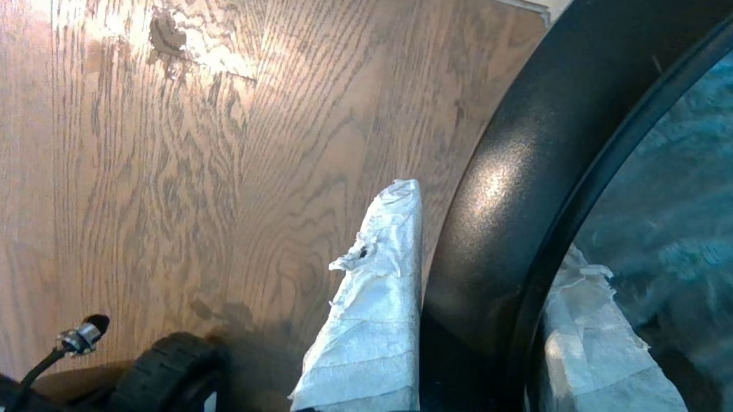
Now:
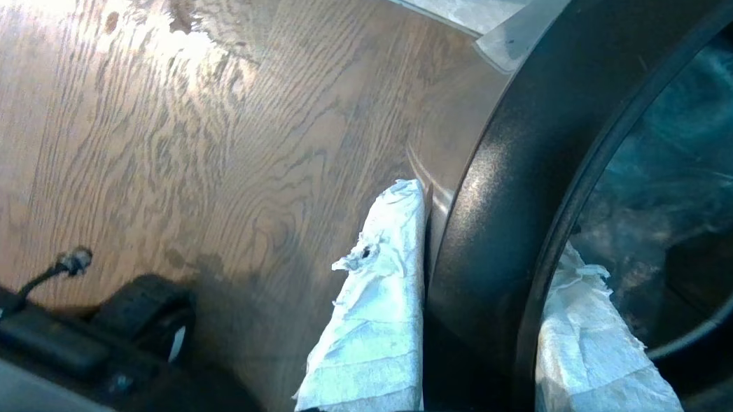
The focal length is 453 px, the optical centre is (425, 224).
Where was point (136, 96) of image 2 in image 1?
[133, 136]
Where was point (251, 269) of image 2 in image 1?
[282, 318]
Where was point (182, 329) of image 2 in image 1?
[212, 394]
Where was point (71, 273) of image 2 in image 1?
[79, 352]
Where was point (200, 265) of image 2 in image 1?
[228, 315]
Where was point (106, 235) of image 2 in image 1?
[131, 288]
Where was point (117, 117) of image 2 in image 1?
[119, 160]
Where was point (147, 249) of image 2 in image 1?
[172, 300]
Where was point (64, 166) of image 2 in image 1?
[79, 219]
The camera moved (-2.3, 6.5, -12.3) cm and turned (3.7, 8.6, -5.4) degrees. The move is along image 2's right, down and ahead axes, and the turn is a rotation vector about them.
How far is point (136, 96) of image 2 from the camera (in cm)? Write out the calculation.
In image 1: (133, 136)
Lens distortion: small
Corrected for the turn = (133, 136) rotated by (-3.7, -8.6, 5.4) degrees = (40, 124)
Disparity in x = 40 - 136 = -96 px
Pixels from centre = 40 - 425 = -385 px
Depth = (focal length * move right - pixels from centre * move ahead) / disparity = (453 * (-2.3) - (-385) * (-12.3)) / (-96) = (-1041.9 - 4735.5) / (-96) = -5777.4 / (-96) = 60.2 cm
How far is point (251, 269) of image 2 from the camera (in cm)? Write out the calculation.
In image 1: (282, 318)
Lens distortion: small
Corrected for the turn = (282, 318) rotated by (-3.7, -8.6, 5.4) degrees = (189, 338)
Disparity in y = 338 - 269 = 69 px
Pixels from centre = 338 - 224 = 114 px
Depth = (focal length * move down - pixels from centre * move ahead) / disparity = (453 * 6.5 - 114 * (-12.3)) / 69 = (2944.5 - (-1402.2)) / 69 = 4346.7 / 69 = 63.0 cm
